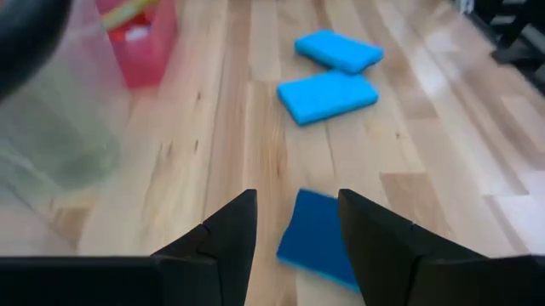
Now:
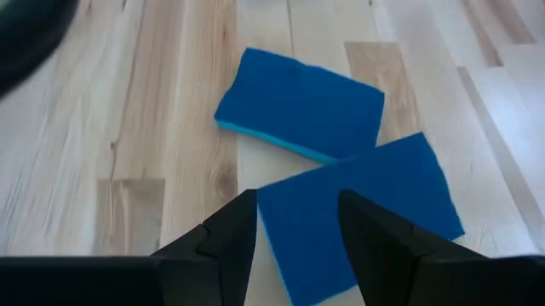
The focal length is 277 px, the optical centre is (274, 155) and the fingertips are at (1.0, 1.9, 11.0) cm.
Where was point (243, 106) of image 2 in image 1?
[297, 243]
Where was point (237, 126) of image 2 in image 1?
[293, 262]
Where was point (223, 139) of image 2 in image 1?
[284, 275]
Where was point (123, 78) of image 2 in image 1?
[197, 215]
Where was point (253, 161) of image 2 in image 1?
[308, 294]
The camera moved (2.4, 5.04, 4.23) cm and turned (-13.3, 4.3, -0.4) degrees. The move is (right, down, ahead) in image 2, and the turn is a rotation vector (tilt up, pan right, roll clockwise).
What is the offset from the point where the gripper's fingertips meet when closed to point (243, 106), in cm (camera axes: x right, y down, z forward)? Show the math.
Same point in image 1: (297, 243)
Lens distortion: small
With the camera's turn undone = (297, 243) rotated by (13.3, -4.3, 0.4) degrees = (275, 176)
Disparity in y = 176 − 106 = 70 px
Pixels from centre = 176 − 155 = 21 px
Depth = (focal length × move down − pixels from centre × move ahead) ÷ disparity = (277 × 5.04 − 21 × 4.23) ÷ 70 = (1396.08 − 88.83) ÷ 70 = 1307.25 ÷ 70 = 18.7 cm
Right of the camera = (x − centre x) × depth ÷ focal length = (243 − 274) × 18.7 ÷ 277 = -2.1 cm
Down from the camera = (y − centre y) × depth ÷ focal length = (106 − 155) × 18.7 ÷ 277 = -3.3 cm
From the fingertips = (right, down, depth) − fingertips = (-2.1, -3.3, 18.7) − (1.0, 1.9, 11.0) = (-3.1, -5.2, 7.7) cm
Is that point where the fingertips would close? no
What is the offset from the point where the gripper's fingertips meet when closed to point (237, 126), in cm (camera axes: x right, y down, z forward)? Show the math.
Same point in image 1: (293, 262)
Lens distortion: small
With the camera's turn undone = (293, 262) rotated by (13.3, -4.3, 0.4) degrees = (271, 193)
Disparity in y = 193 − 126 = 67 px
Pixels from centre = 193 − 155 = 38 px
Depth = (focal length × move down − pixels from centre × move ahead) ÷ disparity = (277 × 5.04 − 38 × 4.23) ÷ 67 = (1396.08 − 160.74) ÷ 67 = 1235.34 ÷ 67 = 18.4 cm
Right of the camera = (x − centre x) × depth ÷ focal length = (237 − 274) × 18.4 ÷ 277 = -2.5 cm
Down from the camera = (y − centre y) × depth ÷ focal length = (126 − 155) × 18.4 ÷ 277 = -1.9 cm
From the fingertips = (right, down, depth) − fingertips = (-2.5, -1.9, 18.4) − (1.0, 1.9, 11.0) = (-3.5, -3.8, 7.4) cm
Is that point where the fingertips would close? no
